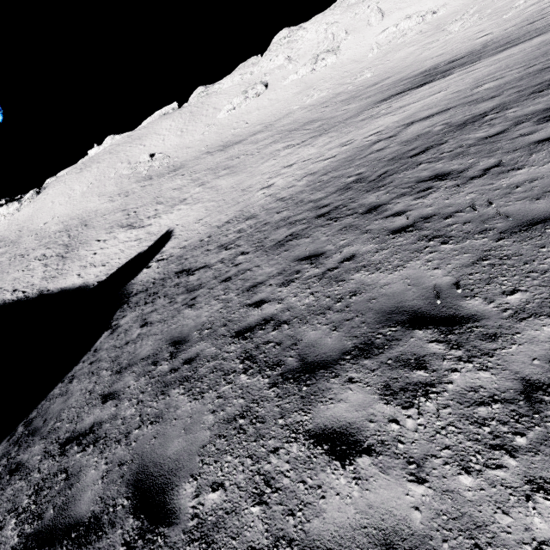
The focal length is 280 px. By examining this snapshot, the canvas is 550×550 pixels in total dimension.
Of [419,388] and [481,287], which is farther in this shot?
[481,287]

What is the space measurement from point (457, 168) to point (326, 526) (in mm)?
8472

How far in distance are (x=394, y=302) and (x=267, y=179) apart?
2153 cm

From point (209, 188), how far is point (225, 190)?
14.0ft

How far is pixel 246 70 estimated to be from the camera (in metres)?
70.1

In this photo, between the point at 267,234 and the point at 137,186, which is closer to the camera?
the point at 267,234

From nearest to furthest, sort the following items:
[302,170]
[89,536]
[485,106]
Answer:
[89,536], [485,106], [302,170]

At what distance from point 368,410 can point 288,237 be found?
297 inches

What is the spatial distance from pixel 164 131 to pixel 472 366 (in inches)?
2935

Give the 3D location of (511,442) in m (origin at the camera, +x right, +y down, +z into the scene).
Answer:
(1.91, 1.35, 2.22)

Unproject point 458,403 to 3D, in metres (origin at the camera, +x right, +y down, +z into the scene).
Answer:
(1.76, 1.23, 2.63)

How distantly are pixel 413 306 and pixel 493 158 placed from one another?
5585 millimetres

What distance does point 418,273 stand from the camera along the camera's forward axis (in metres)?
4.55

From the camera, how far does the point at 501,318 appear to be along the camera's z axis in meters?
3.15

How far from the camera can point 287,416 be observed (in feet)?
11.2

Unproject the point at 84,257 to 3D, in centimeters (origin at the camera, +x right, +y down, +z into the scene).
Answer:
(-2166, -200, 3130)

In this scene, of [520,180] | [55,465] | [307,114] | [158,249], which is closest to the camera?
[55,465]

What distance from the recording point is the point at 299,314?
17.7ft

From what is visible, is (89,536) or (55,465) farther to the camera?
(55,465)

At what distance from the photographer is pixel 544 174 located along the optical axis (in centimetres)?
529

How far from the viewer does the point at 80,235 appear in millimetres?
37562

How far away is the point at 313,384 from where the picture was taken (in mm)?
3648

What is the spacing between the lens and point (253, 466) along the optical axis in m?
3.08
